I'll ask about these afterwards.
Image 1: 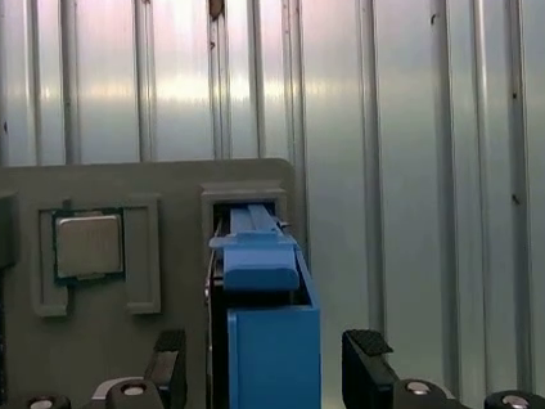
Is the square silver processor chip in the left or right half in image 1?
Left.
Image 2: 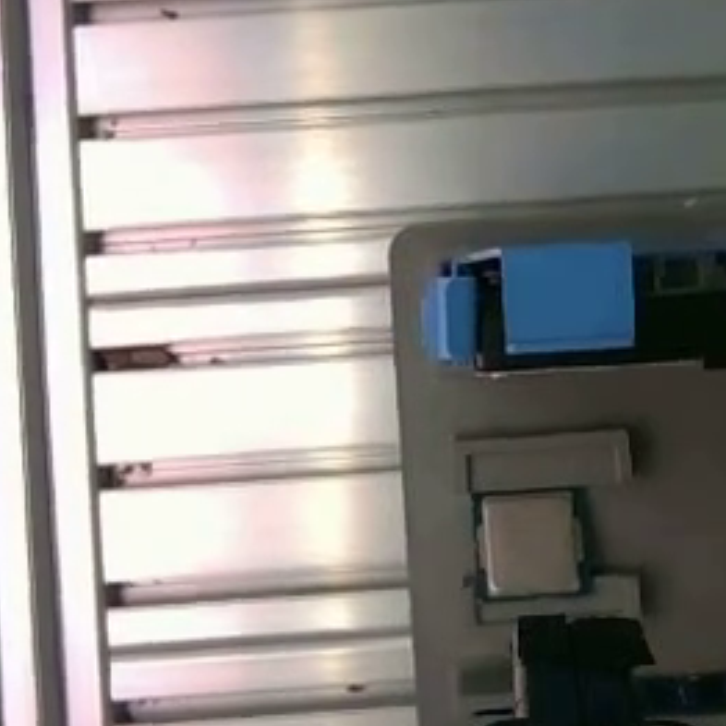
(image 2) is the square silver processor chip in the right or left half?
Right.
